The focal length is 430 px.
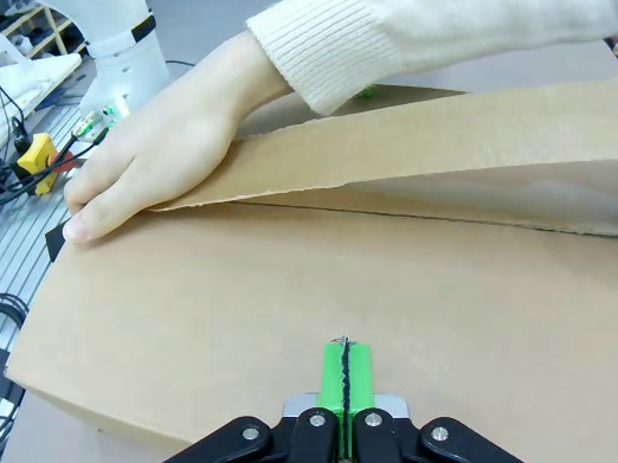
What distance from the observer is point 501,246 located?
0.615 feet

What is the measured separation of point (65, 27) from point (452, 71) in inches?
128.21

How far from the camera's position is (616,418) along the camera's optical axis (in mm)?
127

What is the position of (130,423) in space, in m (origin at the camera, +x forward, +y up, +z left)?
(0.156, -0.079, 0.075)

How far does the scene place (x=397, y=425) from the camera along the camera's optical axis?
99mm

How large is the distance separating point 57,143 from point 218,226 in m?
0.69

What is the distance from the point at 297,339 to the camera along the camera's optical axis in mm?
169

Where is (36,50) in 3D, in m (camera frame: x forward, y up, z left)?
(2.309, 1.235, 1.846)

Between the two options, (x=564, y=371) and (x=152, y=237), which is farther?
(x=152, y=237)

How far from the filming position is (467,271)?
0.592 ft

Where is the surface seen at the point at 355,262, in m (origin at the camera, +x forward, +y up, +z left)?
(0.191, -0.014, -0.021)

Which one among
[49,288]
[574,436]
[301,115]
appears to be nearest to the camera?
[574,436]

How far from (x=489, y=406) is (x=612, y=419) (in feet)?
0.18

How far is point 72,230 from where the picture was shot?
0.23 meters

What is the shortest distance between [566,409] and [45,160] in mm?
760

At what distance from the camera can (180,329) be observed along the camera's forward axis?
178 mm

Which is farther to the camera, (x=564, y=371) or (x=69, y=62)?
(x=69, y=62)

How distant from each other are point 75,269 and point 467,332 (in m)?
0.21

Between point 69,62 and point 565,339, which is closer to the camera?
point 565,339

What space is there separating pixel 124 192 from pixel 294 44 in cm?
12.3

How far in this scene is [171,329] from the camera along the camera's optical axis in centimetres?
17.8

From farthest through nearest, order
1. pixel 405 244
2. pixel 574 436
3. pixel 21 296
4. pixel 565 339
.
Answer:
pixel 21 296 → pixel 405 244 → pixel 565 339 → pixel 574 436

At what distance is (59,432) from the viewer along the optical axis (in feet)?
0.83
